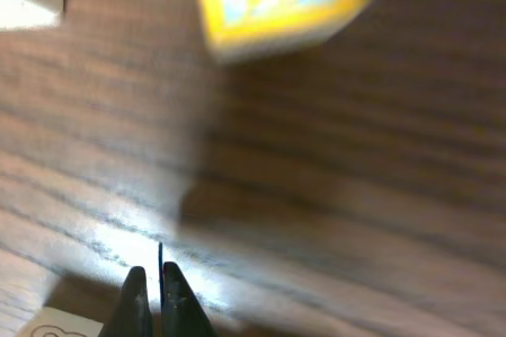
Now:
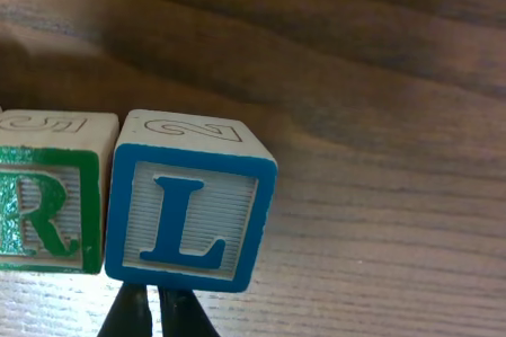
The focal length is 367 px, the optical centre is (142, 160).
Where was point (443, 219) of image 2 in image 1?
out of view
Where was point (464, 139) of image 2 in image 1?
out of view
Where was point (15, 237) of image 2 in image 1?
out of view
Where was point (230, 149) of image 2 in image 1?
out of view
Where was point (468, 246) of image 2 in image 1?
out of view
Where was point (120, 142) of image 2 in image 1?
out of view
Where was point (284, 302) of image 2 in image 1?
out of view
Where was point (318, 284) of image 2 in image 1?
out of view
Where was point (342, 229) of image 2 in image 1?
out of view
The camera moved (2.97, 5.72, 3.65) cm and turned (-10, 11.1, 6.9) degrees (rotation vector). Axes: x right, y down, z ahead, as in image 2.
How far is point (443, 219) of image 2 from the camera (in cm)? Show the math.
Match in image 1: out of view, so can't triangulate
Depth by eye ≈ 10.0 cm
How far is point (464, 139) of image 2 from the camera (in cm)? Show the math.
Match in image 1: out of view, so can't triangulate
Depth by eye ≈ 9.2 cm
